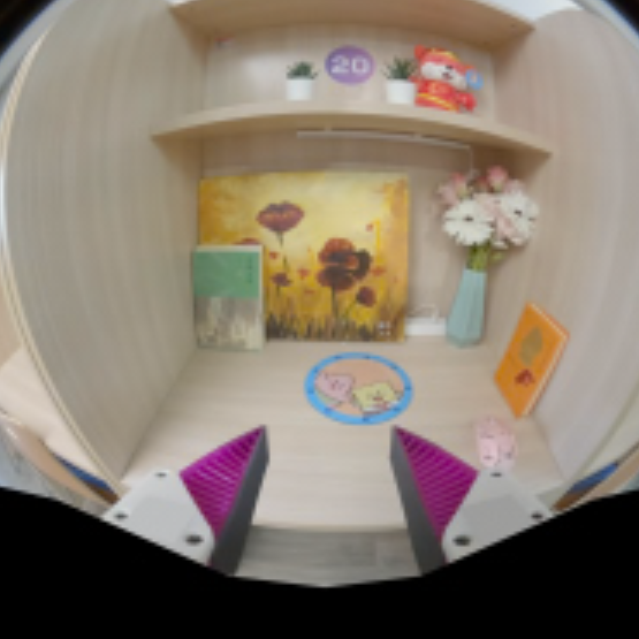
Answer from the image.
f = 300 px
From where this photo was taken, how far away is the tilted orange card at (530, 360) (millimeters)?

457

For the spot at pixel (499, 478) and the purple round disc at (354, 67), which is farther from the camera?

purple round disc at (354, 67)

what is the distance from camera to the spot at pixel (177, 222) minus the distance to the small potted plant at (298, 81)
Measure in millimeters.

185

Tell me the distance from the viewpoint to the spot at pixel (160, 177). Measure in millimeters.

477

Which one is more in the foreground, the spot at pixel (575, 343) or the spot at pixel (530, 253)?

spot at pixel (575, 343)

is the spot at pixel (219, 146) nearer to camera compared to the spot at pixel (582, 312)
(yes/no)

no

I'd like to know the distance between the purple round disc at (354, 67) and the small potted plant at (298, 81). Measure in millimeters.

248

